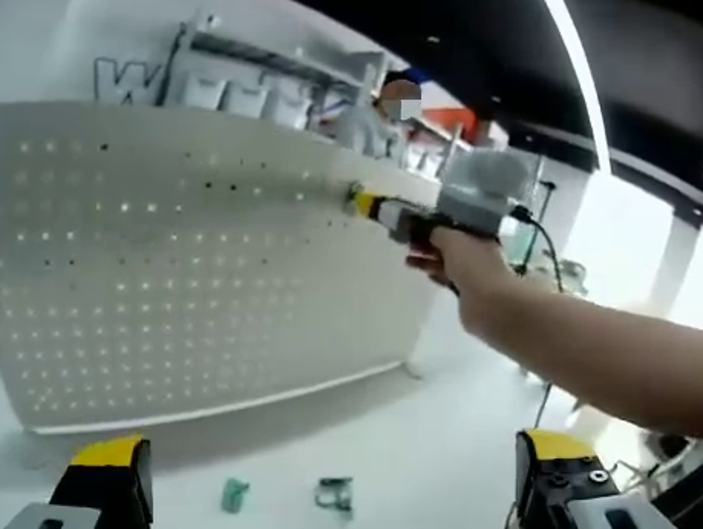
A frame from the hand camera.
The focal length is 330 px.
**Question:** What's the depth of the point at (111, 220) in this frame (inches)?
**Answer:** 9.0

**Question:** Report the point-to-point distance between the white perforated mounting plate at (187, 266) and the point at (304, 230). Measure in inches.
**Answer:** 5.4

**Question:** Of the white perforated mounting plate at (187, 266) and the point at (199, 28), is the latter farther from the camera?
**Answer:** Yes

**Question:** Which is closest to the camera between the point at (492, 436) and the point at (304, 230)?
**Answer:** point at (304, 230)

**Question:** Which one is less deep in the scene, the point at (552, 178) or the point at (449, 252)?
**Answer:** point at (449, 252)

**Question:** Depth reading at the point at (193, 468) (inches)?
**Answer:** 11.7

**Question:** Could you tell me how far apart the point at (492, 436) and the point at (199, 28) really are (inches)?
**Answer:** 94.3

